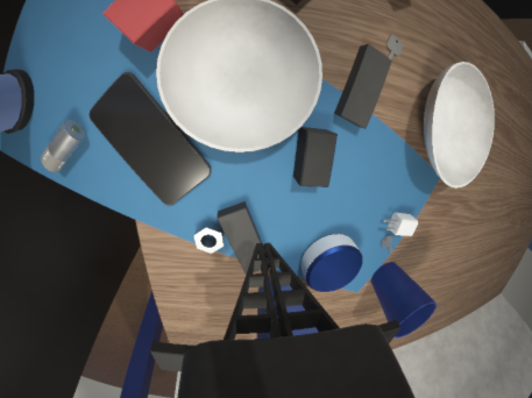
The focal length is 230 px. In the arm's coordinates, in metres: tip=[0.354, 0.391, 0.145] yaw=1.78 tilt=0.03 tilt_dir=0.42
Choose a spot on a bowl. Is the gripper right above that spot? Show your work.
Bowl: pixel (239, 72)
Where the gripper would land: (251, 191)
Offset right in the picture: about -0.013 m
Offset up in the picture: about 0.131 m
Picture right, in the arm's axes = (cos(yaw), sin(yaw)) = (cos(1.78), sin(1.78)) = (-0.208, 0.978)
Picture up, in the arm's axes = (-sin(yaw), cos(yaw)) = (-0.978, -0.208)
Move = offset right * picture right + offset up * picture up = -0.013 * (-0.208, 0.978) + 0.131 * (-0.978, -0.208) = (-0.125, -0.040) m
New position = tip + move = (0.354, 0.391) + (-0.125, -0.040) = (0.229, 0.351) m
Distance to move = sqrt((-0.125)^2 + (-0.040)^2) = 0.131 m
Lined up (within 0.02 m)? 0.131 >= 0.02, so no
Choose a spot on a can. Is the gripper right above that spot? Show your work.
Can: pixel (331, 263)
Where the gripper would land: (251, 191)
Offset right in the picture: about 0.101 m
Offset up in the picture: about -0.087 m
Picture right, in the arm's axes = (cos(yaw), sin(yaw)) = (cos(1.78), sin(1.78)) = (-0.208, 0.978)
Picture up, in the arm's axes = (-sin(yaw), cos(yaw)) = (-0.978, -0.208)
Move = offset right * picture right + offset up * picture up = 0.101 * (-0.208, 0.978) + (-0.087) * (-0.978, -0.208) = (0.064, 0.117) m
New position = tip + move = (0.354, 0.391) + (0.064, 0.117) = (0.418, 0.508) m
Distance to move = sqrt(0.064^2 + 0.117^2) = 0.133 m
Lined up (within 0.02 m)? 0.133 >= 0.02, so no
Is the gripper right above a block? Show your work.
Block: pixel (240, 232)
Where the gripper would land: (251, 191)
Offset right in the picture: about -0.014 m
Offset up in the picture: about -0.043 m
Picture right, in the arm's axes = (cos(yaw), sin(yaw)) = (cos(1.78), sin(1.78)) = (-0.208, 0.978)
Picture up, in the arm's axes = (-sin(yaw), cos(yaw)) = (-0.978, -0.208)
Move = offset right * picture right + offset up * picture up = -0.014 * (-0.208, 0.978) + (-0.043) * (-0.978, -0.208) = (0.045, -0.005) m
New position = tip + move = (0.354, 0.391) + (0.045, -0.005) = (0.399, 0.386) m
Distance to move = sqrt(0.045^2 + (-0.005)^2) = 0.045 m
Lined up (within 0.02 m)? 0.045 >= 0.02, so no
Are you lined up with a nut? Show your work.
Nut: pixel (208, 243)
Where the gripper would land: (251, 191)
Offset right in the picture: about -0.053 m
Offset up in the picture: about -0.065 m
Picture right, in the arm's axes = (cos(yaw), sin(yaw)) = (cos(1.78), sin(1.78)) = (-0.208, 0.978)
Picture up, in the arm's axes = (-sin(yaw), cos(yaw)) = (-0.978, -0.208)
Move = offset right * picture right + offset up * picture up = -0.053 * (-0.208, 0.978) + (-0.065) * (-0.978, -0.208) = (0.075, -0.038) m
New position = tip + move = (0.354, 0.391) + (0.075, -0.038) = (0.429, 0.353) m
Distance to move = sqrt(0.075^2 + (-0.038)^2) = 0.084 m
Lined up (within 0.02 m)? 0.084 >= 0.02, so no
